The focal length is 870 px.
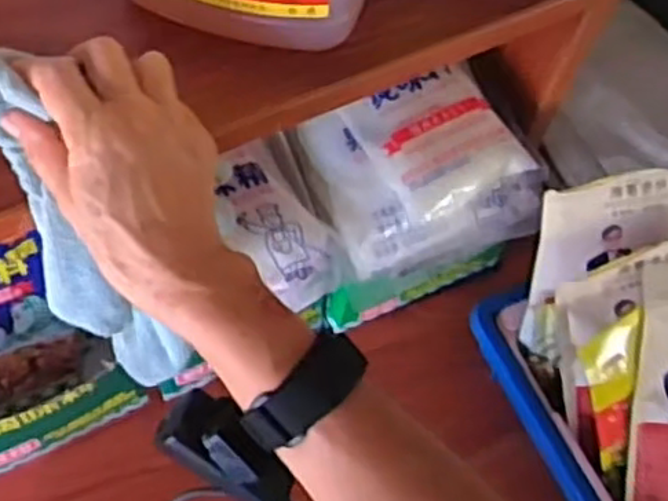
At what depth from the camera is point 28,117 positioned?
41.0 centimetres

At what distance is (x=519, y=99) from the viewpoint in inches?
25.26

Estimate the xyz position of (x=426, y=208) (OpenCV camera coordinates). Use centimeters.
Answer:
(6.1, -2.9, 59.1)

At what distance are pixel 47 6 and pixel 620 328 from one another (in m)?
0.42

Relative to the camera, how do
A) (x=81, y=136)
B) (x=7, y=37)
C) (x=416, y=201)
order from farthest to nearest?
(x=416, y=201)
(x=7, y=37)
(x=81, y=136)

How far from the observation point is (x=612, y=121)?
76.0 centimetres

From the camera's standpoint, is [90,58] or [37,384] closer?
[90,58]

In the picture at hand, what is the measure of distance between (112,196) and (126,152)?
2.1cm

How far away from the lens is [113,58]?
0.41 metres

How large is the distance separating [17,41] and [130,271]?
0.563 ft

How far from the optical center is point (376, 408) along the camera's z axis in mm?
405

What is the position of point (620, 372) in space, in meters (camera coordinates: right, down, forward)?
(0.192, 0.082, 0.601)

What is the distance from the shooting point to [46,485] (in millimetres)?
635

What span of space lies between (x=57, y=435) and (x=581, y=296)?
37.9 centimetres

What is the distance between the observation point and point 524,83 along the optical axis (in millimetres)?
637

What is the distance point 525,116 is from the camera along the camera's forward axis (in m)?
0.64

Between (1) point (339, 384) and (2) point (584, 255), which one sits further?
(2) point (584, 255)

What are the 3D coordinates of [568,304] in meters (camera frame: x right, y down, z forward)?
(0.156, 0.036, 0.597)

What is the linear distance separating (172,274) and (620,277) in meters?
0.34

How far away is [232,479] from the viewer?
401mm

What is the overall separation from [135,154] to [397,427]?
17.4cm

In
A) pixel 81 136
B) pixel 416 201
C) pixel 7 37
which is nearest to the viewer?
pixel 81 136
